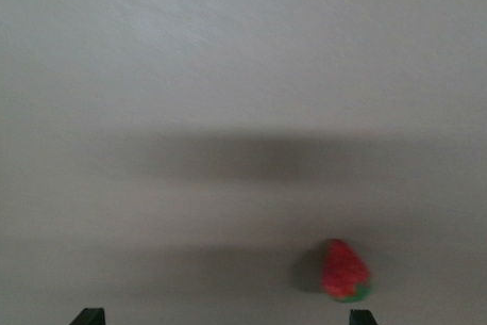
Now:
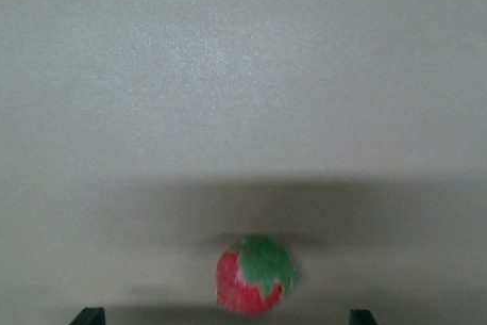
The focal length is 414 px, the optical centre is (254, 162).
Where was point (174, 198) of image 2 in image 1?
[213, 153]
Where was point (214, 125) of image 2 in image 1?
[244, 103]
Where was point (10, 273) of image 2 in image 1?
[93, 202]
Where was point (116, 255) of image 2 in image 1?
[171, 191]
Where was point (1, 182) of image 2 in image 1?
[88, 138]
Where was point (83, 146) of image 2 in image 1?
[149, 114]
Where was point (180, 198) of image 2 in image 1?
[217, 153]
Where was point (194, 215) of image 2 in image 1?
[226, 166]
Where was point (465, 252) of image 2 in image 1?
[409, 196]
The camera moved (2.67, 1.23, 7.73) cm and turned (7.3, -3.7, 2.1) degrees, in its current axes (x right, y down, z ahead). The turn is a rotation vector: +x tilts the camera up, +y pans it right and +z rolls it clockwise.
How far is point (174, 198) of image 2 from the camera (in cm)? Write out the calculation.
Match in image 1: (213, 153)
Lens distortion: small
Corrected for the turn = (213, 153) rotated by (-7.3, 3.7, -2.1) degrees = (240, 207)
Disparity in x = 240 - 174 = 66 px
Pixels from centre = 240 - 254 = -14 px
Depth = (focal length · move right - pixels from centre · move ahead) / disparity = (414 · 2.67 - (-14) · 7.73) / 66 = (1105.38 - (-108.22)) / 66 = 1213.6 / 66 = 18.4 cm
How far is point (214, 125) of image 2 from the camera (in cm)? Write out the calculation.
Match in image 1: (244, 103)
Lens distortion: small
Corrected for the turn = (244, 103) rotated by (-7.3, 3.7, -2.1) degrees = (270, 156)
Disparity in x = 270 - 214 = 56 px
Pixels from centre = 270 - 254 = 16 px
Depth = (focal length · move right - pixels from centre · move ahead) / disparity = (414 · 2.67 - 16 · 7.73) / 56 = (1105.38 - 123.68) / 56 = 981.7 / 56 = 17.5 cm
